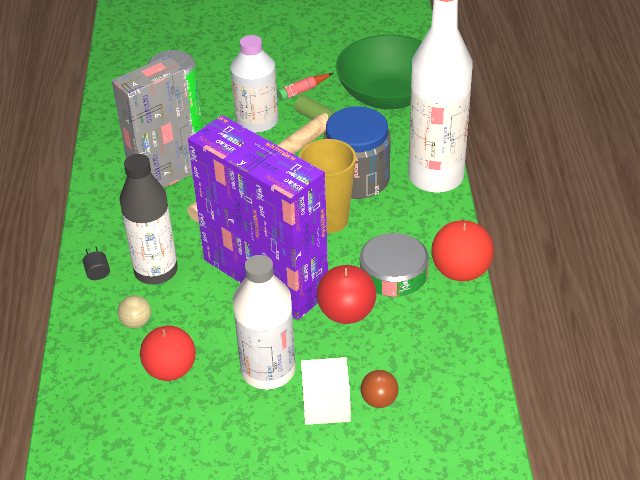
(1) Would you say the ball located at (379, 388) sits under 0.67 m away from the camera? Reply YES or NO.
Solution: NO
(2) Would you say the plug located at (96, 265) sits under 2 m away from the camera? Reply YES or NO.
Solution: YES
(3) Would you say the cup located at (336, 184) sits under 2 m away from the camera? Reply YES or NO.
Solution: YES
